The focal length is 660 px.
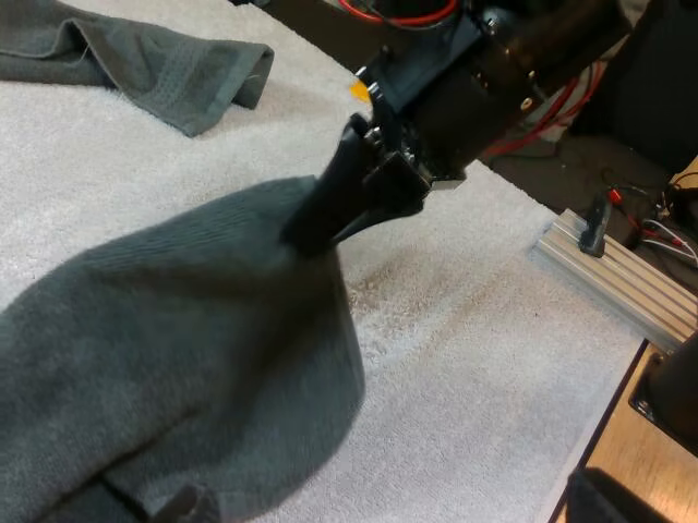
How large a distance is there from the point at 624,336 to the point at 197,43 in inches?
17.04

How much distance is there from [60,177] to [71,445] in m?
0.201

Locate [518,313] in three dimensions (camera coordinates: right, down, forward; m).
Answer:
(0.120, 0.031, 0.514)

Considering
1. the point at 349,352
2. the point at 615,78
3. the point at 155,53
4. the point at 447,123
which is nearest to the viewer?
the point at 447,123

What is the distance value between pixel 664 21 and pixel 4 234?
1107 millimetres

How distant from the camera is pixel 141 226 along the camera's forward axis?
0.438 meters

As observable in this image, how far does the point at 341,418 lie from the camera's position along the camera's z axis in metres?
0.392

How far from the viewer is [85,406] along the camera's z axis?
33.1 centimetres

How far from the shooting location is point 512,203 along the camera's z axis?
0.611 m

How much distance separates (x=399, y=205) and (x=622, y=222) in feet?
2.975

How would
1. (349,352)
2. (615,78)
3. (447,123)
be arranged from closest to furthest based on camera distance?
(447,123), (349,352), (615,78)

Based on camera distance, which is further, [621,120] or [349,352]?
[621,120]

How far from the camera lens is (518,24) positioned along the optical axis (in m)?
0.280

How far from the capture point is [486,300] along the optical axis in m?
0.511

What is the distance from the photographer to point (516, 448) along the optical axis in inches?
16.84

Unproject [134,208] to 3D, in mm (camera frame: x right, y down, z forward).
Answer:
(-152, -43, 446)

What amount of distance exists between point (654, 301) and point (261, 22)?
45.0cm

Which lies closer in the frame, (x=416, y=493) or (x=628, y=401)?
(x=416, y=493)

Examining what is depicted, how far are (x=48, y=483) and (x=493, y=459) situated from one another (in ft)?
0.826

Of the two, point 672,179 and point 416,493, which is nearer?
point 416,493

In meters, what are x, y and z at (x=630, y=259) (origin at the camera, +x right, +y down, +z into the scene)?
(0.235, -0.012, 0.587)

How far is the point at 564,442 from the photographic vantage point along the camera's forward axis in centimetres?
44.5

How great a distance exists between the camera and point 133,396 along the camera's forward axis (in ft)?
1.125
